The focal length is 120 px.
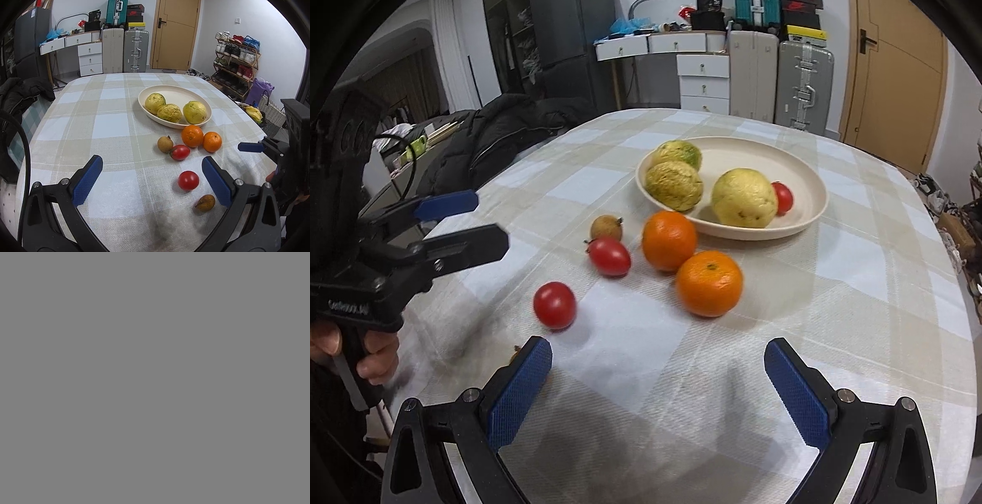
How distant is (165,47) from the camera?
2368 mm

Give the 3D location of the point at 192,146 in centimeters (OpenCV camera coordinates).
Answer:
(8.9, 5.5, 24.8)

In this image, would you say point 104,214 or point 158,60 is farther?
point 158,60

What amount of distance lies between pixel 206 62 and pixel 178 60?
720 millimetres

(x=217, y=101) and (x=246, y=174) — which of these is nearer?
(x=246, y=174)

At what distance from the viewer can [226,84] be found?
1610 mm

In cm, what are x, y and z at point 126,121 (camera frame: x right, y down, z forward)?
(-6.8, 0.1, 31.1)

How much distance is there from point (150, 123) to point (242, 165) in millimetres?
275

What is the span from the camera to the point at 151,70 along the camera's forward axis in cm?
259.9

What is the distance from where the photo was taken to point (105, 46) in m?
1.608

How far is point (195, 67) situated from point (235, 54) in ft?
5.142

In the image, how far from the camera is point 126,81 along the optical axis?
529 mm

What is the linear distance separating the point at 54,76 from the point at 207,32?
361.5cm

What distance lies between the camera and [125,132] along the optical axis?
0.927 ft

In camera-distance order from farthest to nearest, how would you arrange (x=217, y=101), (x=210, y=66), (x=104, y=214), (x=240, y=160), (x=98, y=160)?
(x=210, y=66) > (x=217, y=101) > (x=240, y=160) > (x=104, y=214) > (x=98, y=160)

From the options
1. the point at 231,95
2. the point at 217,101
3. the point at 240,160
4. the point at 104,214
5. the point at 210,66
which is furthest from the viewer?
the point at 210,66

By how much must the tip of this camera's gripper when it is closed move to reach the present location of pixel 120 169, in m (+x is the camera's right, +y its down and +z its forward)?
(-0.059, 0.055, 0.074)

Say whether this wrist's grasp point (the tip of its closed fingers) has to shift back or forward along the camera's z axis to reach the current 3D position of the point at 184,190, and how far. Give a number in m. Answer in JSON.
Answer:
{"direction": "forward", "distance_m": 0.040}

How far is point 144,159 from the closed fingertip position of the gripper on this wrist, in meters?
0.107

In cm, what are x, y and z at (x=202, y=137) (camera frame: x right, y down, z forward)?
(11.0, 3.6, 24.3)

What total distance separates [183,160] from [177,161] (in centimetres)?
1.4

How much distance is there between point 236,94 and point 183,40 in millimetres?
1808

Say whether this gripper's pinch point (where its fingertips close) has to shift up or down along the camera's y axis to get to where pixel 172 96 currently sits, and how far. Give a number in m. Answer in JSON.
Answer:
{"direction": "up", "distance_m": 0.130}

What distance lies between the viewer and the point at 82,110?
331mm

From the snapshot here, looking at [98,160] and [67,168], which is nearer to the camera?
[98,160]

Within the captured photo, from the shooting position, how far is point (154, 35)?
6.933 feet

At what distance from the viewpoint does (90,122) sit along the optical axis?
0.964 feet
